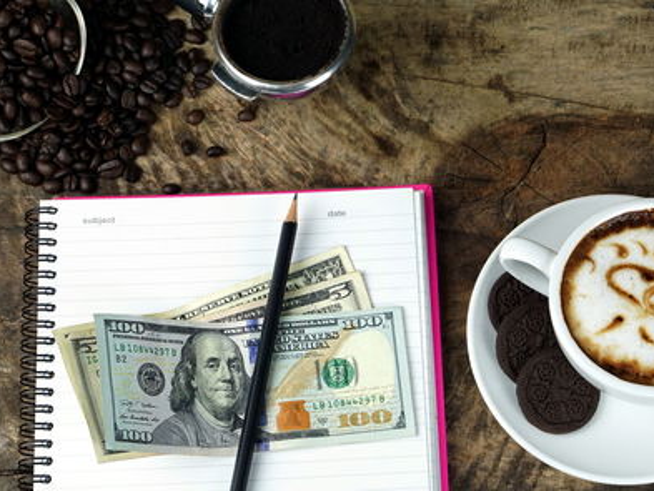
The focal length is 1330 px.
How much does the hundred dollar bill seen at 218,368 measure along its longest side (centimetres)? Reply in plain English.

15.4 cm, roughly.

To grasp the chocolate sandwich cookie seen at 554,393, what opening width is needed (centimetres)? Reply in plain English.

Around 4.0 cm, I'd say.

